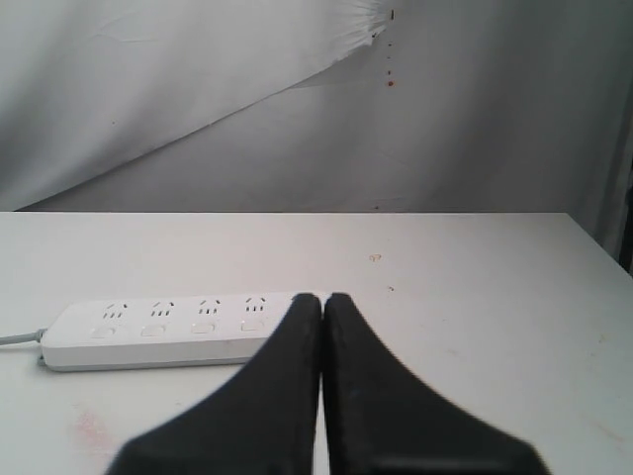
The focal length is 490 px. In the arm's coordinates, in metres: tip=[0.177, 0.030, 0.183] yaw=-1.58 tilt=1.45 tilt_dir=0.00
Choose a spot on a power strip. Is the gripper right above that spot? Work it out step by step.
Power strip: at (208, 329)
Going straight down, the gripper lands: below the image
Error right in the image ≈ -0.093 m
Error up in the image ≈ 0.227 m
Image right, in the arm's axes = (cos(yaw), sin(yaw)) = (cos(-1.58), sin(-1.58)) = (-0.009, -1.000)
Image up, in the arm's axes = (-sin(yaw), cos(yaw)) = (1.000, -0.009)
Move = error right · image right + error up · image up = -0.093 · (-0.009, -1.000) + 0.227 · (1.000, -0.009) = (0.228, 0.091) m
New position = tip + move = (0.177, 0.030) + (0.228, 0.091) = (0.405, 0.121) m
Distance to move = √(0.228² + 0.091²) = 0.245 m
Lined up (within 0.02 m)? 0.245 ≥ 0.02, so no
